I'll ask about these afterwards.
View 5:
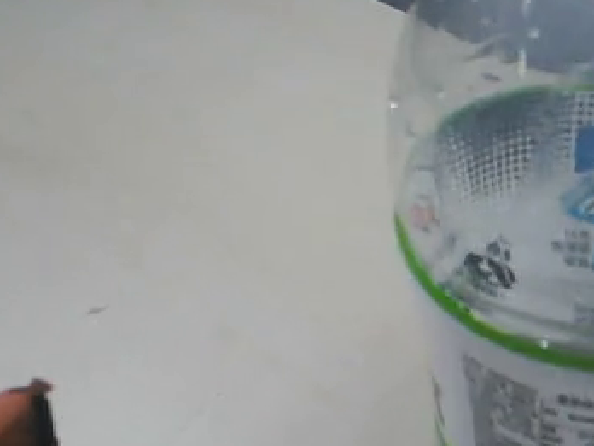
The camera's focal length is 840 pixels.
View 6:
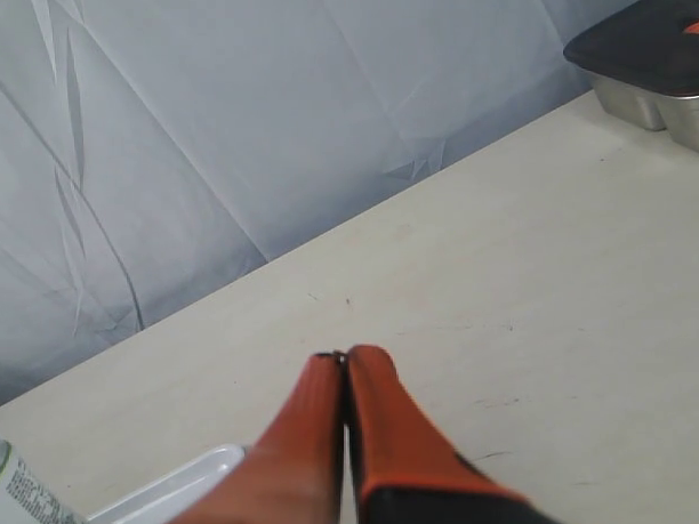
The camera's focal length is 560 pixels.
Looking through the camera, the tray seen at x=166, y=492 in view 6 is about eighteen inches away.
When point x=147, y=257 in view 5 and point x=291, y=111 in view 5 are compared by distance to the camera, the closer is point x=147, y=257 in view 5.
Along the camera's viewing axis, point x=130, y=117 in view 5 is sixteen inches out.
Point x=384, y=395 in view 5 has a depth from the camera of eleven inches.
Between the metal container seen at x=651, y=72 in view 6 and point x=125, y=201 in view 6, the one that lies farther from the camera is point x=125, y=201 in view 6.
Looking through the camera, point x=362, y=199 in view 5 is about fourteen inches away.
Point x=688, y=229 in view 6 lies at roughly sixteen inches from the camera.
